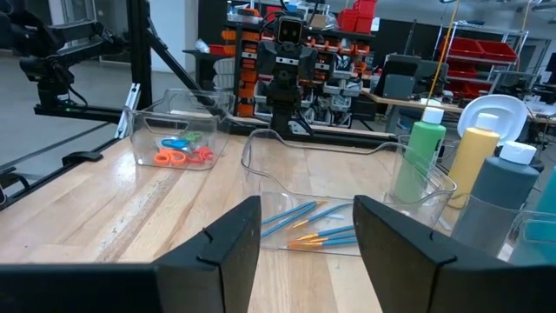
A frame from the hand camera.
Operator: right of the claw: the white cap seen at (518, 152)? Return a boolean.
Robot: True
Operator: right of the claw: the green bottle seen at (427, 131)? Return a boolean.
Robot: True
Operator: How far ahead along the tool axis is the green bottle seen at (427, 131) from the TCP? Give it in cm.
Robot: 33.4 centimetres.
Operator: Guess how far the white cap seen at (518, 152) is from the lens. Give it in cm.
Robot: 29.7 centimetres.
